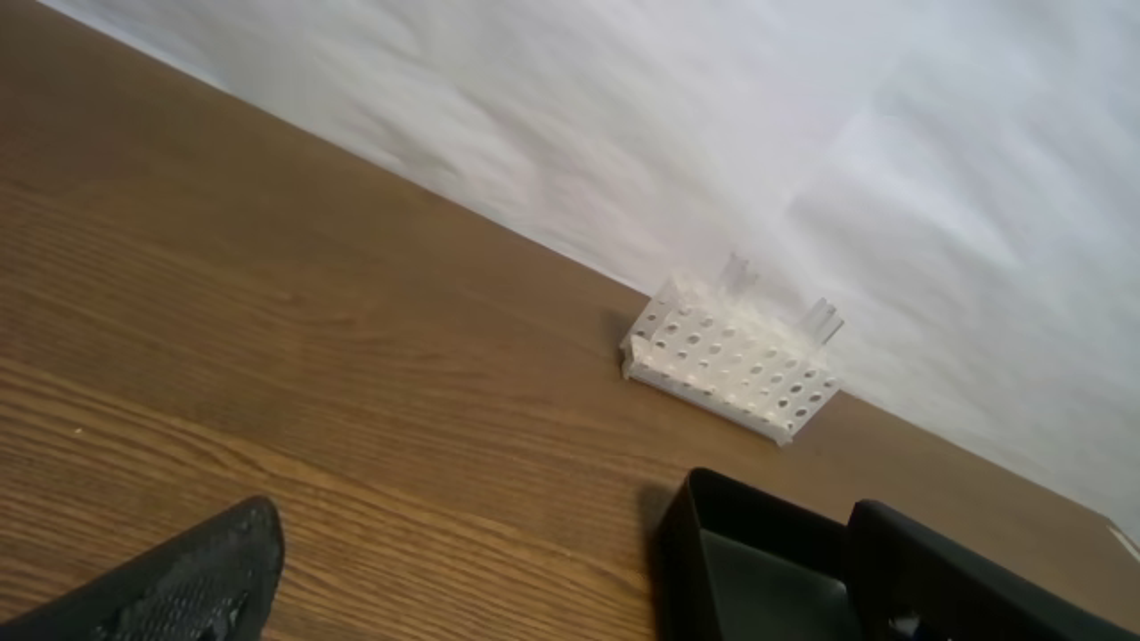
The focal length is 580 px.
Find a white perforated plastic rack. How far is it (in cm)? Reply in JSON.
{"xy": [738, 362], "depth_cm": 50.4}
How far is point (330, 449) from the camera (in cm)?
30.2
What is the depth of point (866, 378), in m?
0.749
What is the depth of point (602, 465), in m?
0.402
